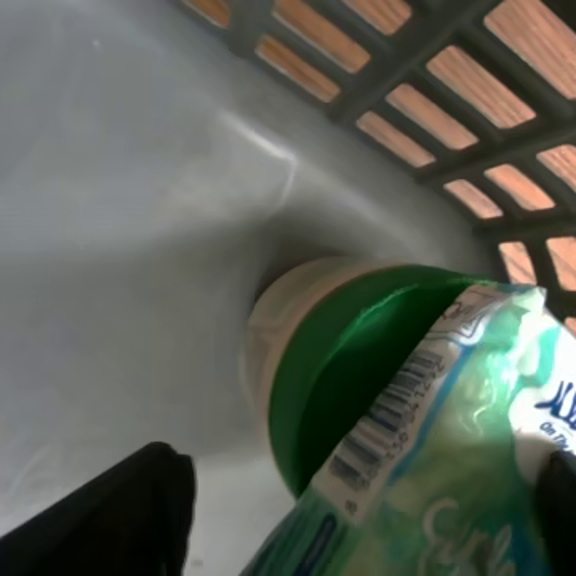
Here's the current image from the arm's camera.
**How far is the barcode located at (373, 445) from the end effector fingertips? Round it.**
About 0.02 m.

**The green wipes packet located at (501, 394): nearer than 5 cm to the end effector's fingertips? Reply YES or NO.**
YES.

